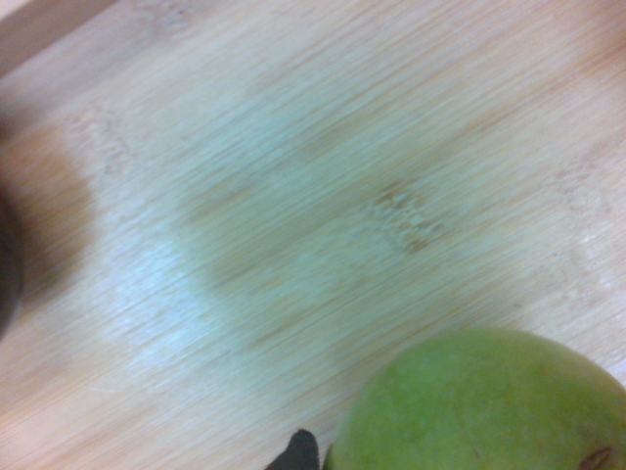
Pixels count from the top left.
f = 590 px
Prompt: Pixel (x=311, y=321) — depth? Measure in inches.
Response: 6.1 in, roughly.

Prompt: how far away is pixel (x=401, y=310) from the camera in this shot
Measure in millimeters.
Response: That's 155 mm.

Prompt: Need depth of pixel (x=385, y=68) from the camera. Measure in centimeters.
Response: Looks like 14.3 cm.

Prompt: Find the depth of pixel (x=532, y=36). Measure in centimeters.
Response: 14.1 cm or so.

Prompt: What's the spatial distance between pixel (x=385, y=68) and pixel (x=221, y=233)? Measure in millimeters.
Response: 58 mm

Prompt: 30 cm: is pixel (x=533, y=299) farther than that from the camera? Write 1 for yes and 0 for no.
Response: 0

